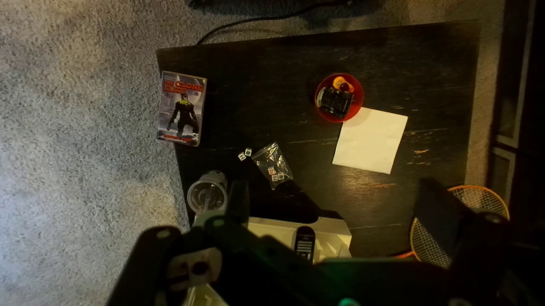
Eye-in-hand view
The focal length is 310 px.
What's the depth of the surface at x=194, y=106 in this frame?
About 77.8 centimeters
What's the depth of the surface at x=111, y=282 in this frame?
About 145.9 centimeters
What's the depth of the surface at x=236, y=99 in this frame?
About 80.7 centimeters
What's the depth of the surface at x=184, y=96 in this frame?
About 77.1 centimeters
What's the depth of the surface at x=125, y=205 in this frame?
About 134.3 centimeters
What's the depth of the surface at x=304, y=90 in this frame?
About 80.1 centimeters
